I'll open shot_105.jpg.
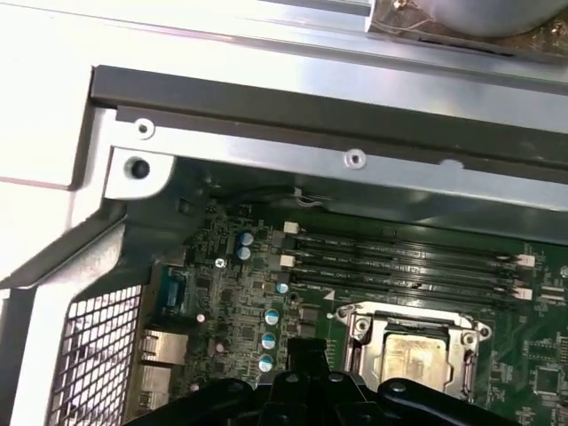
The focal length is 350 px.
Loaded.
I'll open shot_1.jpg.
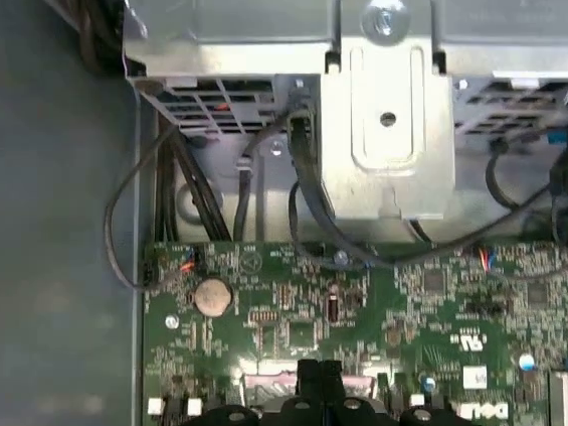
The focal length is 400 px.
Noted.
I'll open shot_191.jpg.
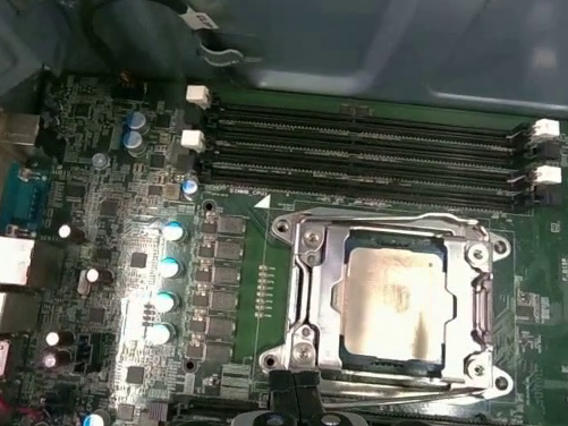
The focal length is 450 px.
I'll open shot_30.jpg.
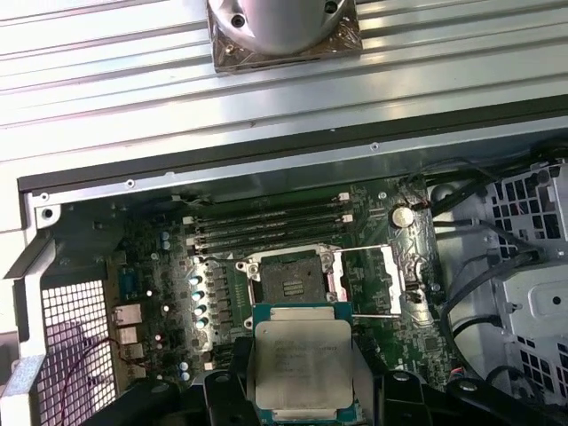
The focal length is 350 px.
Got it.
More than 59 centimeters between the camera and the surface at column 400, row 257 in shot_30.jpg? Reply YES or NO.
NO
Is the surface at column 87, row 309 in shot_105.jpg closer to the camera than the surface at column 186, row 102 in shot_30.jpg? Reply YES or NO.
YES
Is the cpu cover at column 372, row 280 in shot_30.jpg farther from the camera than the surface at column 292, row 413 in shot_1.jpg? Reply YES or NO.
YES
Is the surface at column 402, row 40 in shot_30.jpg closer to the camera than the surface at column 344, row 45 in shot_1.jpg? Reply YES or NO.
NO
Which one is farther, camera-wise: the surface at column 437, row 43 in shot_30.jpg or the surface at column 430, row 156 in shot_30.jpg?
the surface at column 437, row 43 in shot_30.jpg
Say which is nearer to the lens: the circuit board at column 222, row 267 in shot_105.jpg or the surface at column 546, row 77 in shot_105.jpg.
the circuit board at column 222, row 267 in shot_105.jpg
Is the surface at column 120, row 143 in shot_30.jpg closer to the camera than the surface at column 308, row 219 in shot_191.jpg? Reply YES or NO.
NO
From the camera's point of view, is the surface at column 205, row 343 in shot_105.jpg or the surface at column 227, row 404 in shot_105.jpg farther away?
the surface at column 205, row 343 in shot_105.jpg
